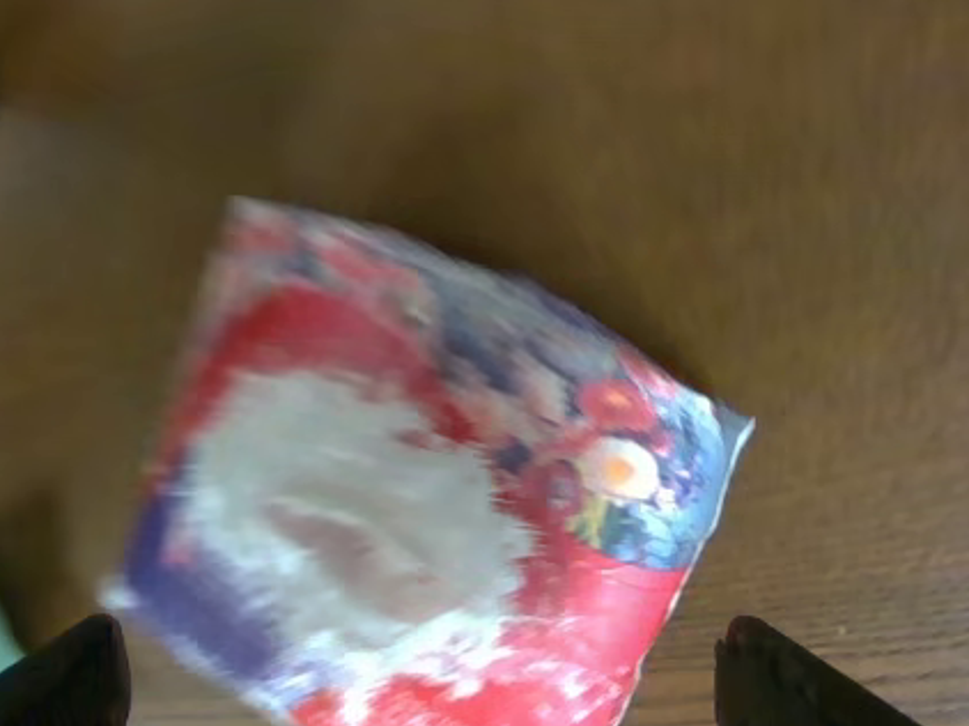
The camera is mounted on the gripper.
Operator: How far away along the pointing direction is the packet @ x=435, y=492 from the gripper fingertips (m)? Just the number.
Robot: 0.062
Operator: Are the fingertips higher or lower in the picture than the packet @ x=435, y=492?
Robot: lower
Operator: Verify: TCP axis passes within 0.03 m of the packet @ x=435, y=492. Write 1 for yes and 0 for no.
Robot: 1
